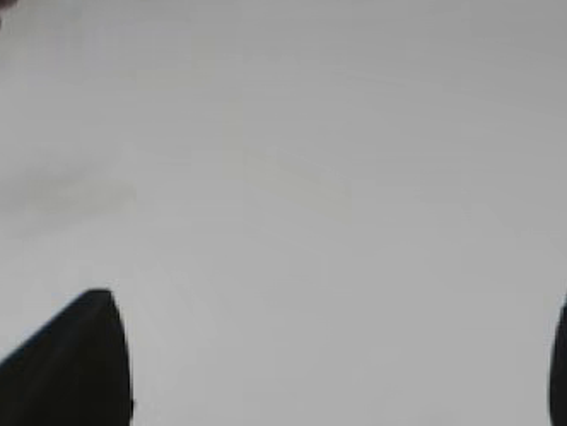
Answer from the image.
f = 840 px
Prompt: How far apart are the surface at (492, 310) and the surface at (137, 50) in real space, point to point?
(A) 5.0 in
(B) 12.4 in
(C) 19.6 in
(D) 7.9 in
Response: (D)

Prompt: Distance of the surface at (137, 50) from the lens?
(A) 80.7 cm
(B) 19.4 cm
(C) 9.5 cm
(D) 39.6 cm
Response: (D)

